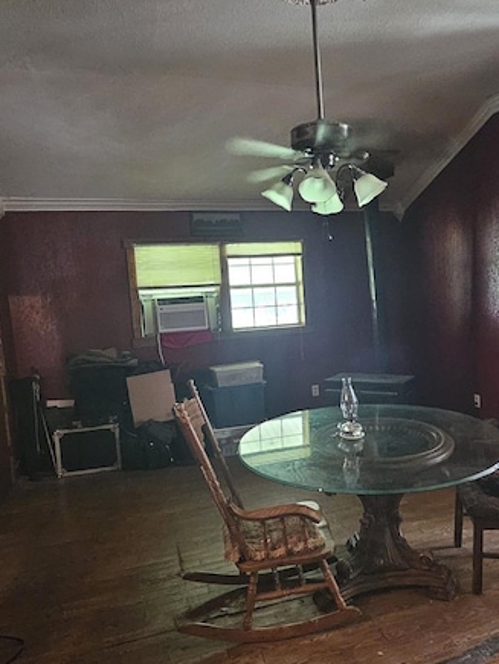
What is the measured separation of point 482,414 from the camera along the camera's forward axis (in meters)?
4.59

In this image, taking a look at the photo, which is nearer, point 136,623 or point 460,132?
point 136,623

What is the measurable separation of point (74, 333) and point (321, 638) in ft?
13.0

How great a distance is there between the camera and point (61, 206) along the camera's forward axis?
5.36 meters

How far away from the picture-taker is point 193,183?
17.2 ft

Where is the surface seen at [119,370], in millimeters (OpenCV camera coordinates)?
(-1130, 350, 5172)

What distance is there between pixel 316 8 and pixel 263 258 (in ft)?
10.8

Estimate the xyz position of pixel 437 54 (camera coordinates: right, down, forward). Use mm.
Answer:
(1203, -1754, 3364)

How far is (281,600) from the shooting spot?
2545 millimetres

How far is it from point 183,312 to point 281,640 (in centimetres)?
376

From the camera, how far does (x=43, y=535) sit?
3720mm

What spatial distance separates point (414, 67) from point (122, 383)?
3.55 m

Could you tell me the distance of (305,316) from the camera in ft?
19.6

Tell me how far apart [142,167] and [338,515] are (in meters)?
3.30

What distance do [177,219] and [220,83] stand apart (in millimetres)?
2032

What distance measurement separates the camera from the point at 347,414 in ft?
9.50

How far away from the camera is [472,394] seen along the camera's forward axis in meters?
4.75

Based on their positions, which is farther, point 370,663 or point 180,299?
point 180,299

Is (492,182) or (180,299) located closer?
(492,182)

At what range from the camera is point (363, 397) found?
5.20 metres

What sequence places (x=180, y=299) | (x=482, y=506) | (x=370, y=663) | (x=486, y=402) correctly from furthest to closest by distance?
1. (x=180, y=299)
2. (x=486, y=402)
3. (x=482, y=506)
4. (x=370, y=663)

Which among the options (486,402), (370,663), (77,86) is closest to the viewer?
(370,663)

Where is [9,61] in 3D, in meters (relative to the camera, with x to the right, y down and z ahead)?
(-1.36, -1.57, 3.43)
